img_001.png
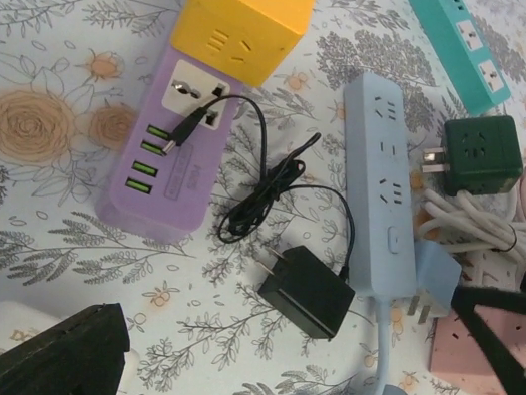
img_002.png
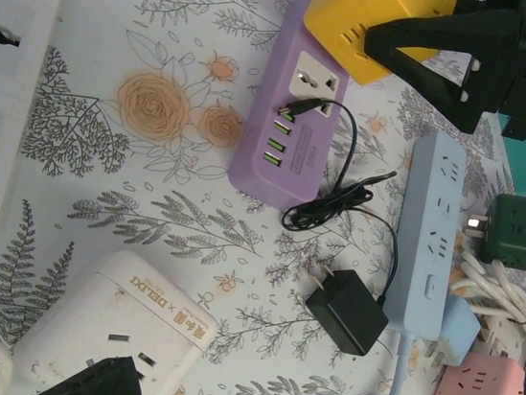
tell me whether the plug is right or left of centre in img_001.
Right.
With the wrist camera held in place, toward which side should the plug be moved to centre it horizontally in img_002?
Left.
